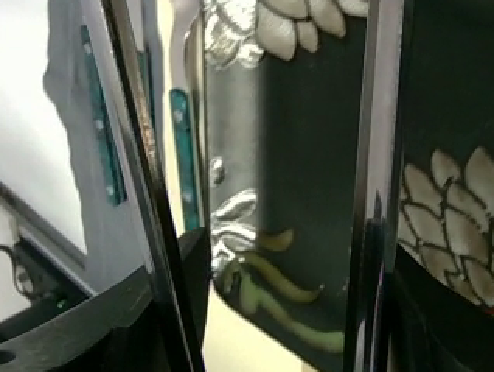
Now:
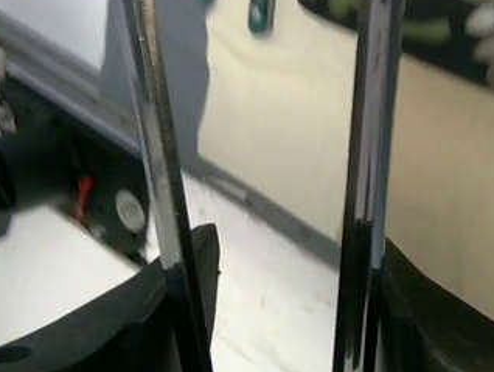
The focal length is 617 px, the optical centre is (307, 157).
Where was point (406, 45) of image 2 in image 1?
[310, 344]
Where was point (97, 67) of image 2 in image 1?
[85, 257]
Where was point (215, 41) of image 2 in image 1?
hidden
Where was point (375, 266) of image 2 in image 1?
on the gripper
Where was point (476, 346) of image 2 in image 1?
on the gripper
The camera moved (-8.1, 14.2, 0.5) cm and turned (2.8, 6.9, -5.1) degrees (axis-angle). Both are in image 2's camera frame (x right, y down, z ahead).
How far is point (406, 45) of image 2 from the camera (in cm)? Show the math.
Match in image 1: (310, 344)
Lens distortion: small
Without the rotation = (310, 344) rotated by (-2.8, -6.9, 5.1) degrees = (216, 375)
Parallax in y = 375 - 45 = 330 px
Pixels from centre = 375 - 157 = 218 px
Depth = (focal length · move down - pixels from centre · move ahead) / parallax = (617 · 14.2 - 218 · 0.5) / 330 = (8761.4 - 109) / 330 = 8652.4 / 330 = 26.2 cm
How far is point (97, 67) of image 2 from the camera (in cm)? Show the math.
Match in image 1: (85, 257)
Lens distortion: small
Without the rotation = (85, 257) rotated by (-2.8, -6.9, 5.1) degrees = (-16, 270)
Parallax in y = 270 - 67 = 203 px
Pixels from centre = 270 - 157 = 113 px
Depth = (focal length · move down - pixels from centre · move ahead) / parallax = (617 · 14.2 - 113 · 0.5) / 203 = (8761.4 - 56.5) / 203 = 8704.9 / 203 = 42.9 cm
